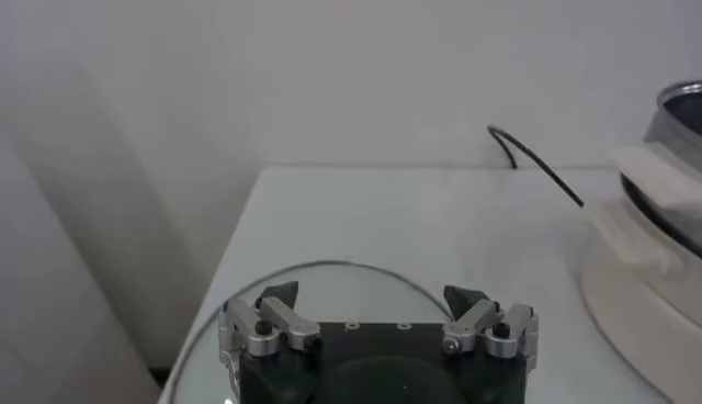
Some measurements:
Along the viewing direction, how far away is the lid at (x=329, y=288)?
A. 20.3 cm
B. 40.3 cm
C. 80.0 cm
B
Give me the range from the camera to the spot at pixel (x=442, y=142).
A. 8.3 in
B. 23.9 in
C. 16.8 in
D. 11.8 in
B
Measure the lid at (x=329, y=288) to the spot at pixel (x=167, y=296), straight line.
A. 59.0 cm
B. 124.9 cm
A
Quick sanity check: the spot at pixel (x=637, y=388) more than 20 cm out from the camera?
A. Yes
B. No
A
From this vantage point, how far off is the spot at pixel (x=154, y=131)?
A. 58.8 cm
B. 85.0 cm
A
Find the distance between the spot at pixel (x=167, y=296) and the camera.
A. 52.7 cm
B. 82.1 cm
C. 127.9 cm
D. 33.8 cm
B
